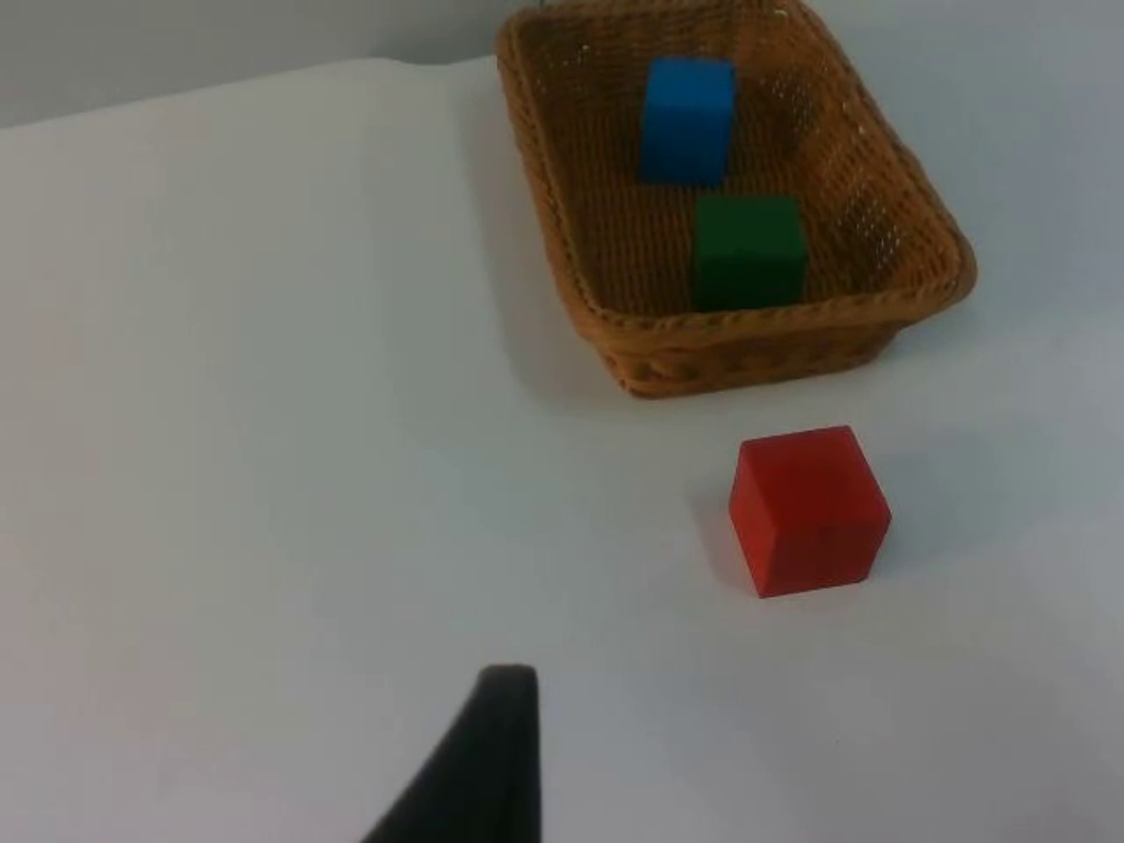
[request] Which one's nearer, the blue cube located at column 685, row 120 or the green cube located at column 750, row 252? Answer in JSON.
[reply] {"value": "green cube"}
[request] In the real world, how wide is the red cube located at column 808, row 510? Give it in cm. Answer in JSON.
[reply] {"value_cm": 6.8}
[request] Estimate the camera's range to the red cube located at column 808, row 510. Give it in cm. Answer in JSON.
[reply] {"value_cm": 43.2}
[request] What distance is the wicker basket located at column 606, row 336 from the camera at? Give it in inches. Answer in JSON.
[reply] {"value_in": 18.7}
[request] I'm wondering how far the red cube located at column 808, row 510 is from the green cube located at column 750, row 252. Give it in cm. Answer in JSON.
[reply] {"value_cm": 14.2}
